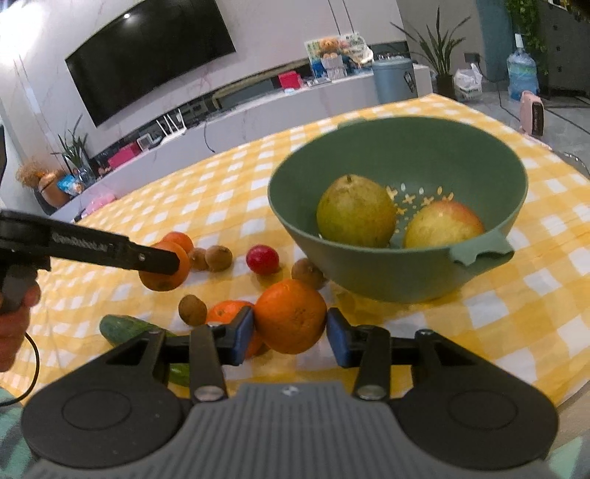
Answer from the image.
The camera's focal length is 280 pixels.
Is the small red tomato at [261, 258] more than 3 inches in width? Nope.
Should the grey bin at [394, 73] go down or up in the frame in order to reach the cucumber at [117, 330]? down
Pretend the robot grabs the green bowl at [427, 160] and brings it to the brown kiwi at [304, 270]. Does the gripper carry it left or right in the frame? left
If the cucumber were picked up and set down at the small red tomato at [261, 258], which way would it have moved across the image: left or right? right
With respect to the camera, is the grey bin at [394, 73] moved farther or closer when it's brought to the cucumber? closer
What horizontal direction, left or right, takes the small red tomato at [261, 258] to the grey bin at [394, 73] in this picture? right
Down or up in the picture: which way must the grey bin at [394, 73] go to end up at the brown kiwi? down
